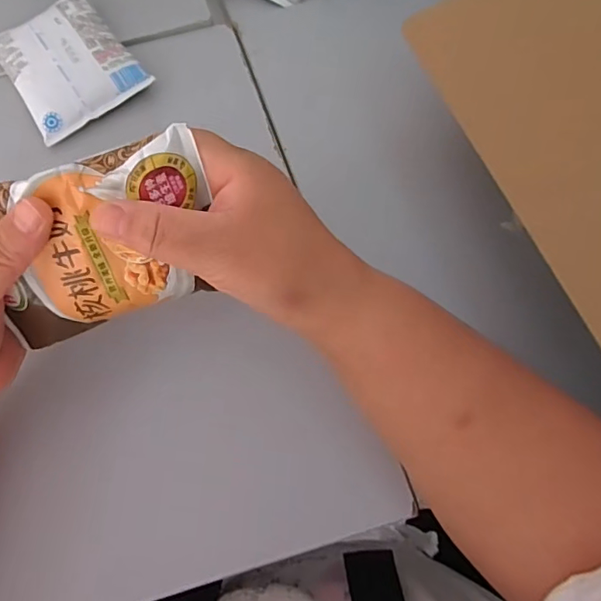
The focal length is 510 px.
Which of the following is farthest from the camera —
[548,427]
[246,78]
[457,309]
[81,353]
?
[246,78]

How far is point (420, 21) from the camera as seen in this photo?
33.6cm

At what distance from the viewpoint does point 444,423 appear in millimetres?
250

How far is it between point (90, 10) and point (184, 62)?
0.10 m

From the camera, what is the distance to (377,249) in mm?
390

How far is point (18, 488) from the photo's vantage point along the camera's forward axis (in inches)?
11.92

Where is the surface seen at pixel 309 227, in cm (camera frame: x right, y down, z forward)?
(0.3, -3.4, 23.2)

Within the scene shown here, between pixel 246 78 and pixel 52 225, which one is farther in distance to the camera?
pixel 246 78

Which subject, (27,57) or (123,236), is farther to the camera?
(27,57)

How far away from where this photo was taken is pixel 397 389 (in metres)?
0.25

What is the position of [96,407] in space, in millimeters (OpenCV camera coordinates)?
(-131, 67, 320)

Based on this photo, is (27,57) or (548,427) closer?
(548,427)

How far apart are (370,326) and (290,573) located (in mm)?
237

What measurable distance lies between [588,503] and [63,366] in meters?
0.29

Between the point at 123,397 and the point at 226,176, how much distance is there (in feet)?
0.56

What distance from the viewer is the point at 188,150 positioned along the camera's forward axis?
222 mm

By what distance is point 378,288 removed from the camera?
0.806 feet

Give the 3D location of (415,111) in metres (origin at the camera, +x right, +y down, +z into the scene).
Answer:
(0.078, -0.133, 0.348)

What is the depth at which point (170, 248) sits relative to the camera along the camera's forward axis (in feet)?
0.69

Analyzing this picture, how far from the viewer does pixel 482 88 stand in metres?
0.33

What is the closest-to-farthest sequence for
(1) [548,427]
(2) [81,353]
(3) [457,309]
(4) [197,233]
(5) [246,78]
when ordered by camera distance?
1. (4) [197,233]
2. (1) [548,427]
3. (2) [81,353]
4. (3) [457,309]
5. (5) [246,78]

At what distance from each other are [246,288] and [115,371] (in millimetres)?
150

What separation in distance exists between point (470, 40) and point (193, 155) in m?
0.22
